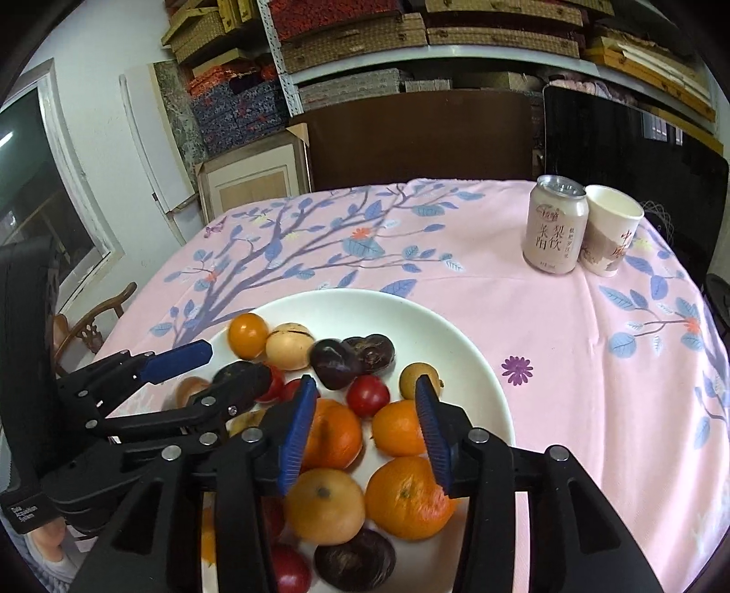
* **distance camera to pixel (554,121) (centimetres):** 56
* **pixel (411,528) distance from pixel (203,322) (centimetres):** 31
* **estimated depth of pixel (203,322) (centimetres):** 30
* **farthest of pixel (570,348) and pixel (185,260):** pixel (185,260)
* **depth excess of pixel (262,138) over pixel (582,271) (centimetres):** 72
* **camera depth of pixel (411,528) (centimetres):** 10
* **true distance pixel (554,121) to pixel (582,271) (centimetres):** 71
